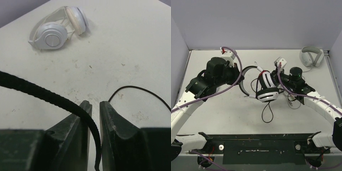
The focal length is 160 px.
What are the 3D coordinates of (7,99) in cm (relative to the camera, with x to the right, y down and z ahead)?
(-21.6, 3.9, 44.9)

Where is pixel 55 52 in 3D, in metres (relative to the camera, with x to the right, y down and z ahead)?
(-0.093, -0.103, 0.499)

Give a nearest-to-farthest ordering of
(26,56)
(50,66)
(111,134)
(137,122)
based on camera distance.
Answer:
(111,134), (137,122), (50,66), (26,56)

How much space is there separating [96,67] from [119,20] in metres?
0.203

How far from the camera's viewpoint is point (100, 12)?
55.4cm

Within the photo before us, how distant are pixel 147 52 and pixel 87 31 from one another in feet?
0.690

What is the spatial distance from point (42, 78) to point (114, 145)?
1.378ft

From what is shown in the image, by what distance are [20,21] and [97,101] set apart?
0.467 meters

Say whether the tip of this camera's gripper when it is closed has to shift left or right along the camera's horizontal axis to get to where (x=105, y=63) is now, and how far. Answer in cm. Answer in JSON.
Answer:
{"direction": "right", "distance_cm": 4.9}

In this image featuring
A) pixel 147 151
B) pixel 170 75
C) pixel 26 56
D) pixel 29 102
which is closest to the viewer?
pixel 147 151

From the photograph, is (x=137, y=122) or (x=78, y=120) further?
(x=137, y=122)

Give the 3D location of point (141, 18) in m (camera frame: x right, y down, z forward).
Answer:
(0.188, -0.226, 0.501)

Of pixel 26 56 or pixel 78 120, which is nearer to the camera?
pixel 78 120

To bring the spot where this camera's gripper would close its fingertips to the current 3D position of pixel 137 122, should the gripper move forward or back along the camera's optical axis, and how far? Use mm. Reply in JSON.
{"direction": "forward", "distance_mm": 194}

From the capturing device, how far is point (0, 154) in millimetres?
32

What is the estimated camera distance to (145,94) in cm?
37.1

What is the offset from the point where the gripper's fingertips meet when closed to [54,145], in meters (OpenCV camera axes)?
(-0.018, -0.001, -0.104)

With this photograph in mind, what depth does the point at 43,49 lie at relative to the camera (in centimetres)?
51.8

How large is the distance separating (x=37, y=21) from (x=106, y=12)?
261 millimetres

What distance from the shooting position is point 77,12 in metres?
0.461

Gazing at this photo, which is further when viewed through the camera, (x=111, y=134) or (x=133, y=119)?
(x=133, y=119)

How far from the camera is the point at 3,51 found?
0.553m

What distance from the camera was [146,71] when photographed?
0.401m

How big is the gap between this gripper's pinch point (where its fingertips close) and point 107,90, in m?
0.254

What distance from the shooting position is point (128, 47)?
17.83 inches

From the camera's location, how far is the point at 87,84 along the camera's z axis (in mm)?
419

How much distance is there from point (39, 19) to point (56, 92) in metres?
0.336
